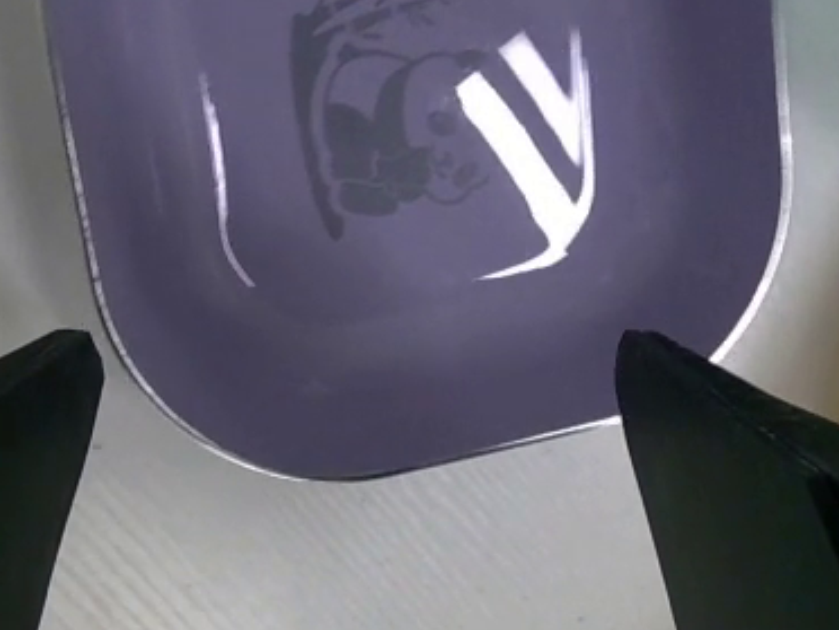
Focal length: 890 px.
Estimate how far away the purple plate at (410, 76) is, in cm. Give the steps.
Actual span ≈ 14.5 cm
Edge pixels: (69, 133), (770, 16)
Apparent span = sqrt((770 - 69)^2 + (133 - 16)^2) = 711 px
Distance from the camera = focal length * actual span / apparent span = 890 * 14.5 / 711 = 18.2 cm
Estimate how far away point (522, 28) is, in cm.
20.5
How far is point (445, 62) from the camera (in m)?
0.202
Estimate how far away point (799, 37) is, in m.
0.221
